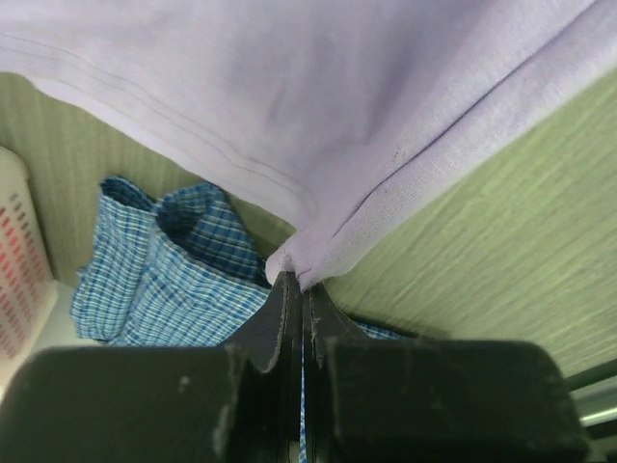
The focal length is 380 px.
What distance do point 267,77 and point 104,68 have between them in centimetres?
8.4

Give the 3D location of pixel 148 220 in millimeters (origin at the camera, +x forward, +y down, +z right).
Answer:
(230, -8, -98)

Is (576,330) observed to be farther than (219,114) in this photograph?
Yes

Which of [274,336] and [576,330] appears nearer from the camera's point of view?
[274,336]

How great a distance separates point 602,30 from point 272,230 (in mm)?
167

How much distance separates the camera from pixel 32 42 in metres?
0.169

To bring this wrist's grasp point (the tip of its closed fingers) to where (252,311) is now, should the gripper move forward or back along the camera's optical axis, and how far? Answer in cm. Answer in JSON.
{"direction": "forward", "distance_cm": 6.5}

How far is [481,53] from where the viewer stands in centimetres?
11.8

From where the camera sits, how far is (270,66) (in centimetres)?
15.8

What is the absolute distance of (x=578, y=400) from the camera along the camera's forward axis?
262 mm

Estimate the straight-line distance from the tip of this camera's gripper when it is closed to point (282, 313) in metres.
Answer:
0.052

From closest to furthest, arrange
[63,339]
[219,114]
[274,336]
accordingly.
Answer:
[274,336]
[219,114]
[63,339]

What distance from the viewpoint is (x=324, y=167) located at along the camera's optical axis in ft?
0.598

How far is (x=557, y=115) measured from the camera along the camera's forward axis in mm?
138

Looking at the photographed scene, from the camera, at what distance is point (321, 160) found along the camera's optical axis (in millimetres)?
181

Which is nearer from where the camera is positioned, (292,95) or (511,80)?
(511,80)

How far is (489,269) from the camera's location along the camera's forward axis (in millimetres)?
196

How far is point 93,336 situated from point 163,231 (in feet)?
0.573

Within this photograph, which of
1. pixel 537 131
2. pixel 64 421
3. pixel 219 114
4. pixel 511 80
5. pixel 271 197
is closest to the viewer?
pixel 64 421

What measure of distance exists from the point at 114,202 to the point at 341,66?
0.153 m

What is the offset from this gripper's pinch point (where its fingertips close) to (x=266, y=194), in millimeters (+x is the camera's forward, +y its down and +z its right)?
(55, -39, -20)

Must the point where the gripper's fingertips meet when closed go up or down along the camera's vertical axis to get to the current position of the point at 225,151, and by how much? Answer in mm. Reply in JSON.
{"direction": "up", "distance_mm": 60}

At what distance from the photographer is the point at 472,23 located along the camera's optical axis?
12.1 cm

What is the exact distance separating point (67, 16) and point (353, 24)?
0.124 meters

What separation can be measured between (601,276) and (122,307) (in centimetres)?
29.7

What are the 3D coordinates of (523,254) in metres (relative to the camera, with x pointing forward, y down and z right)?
(0.183, 0.010, 0.104)

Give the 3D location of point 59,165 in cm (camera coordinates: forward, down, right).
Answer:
(24.3, -4.4, -16.2)
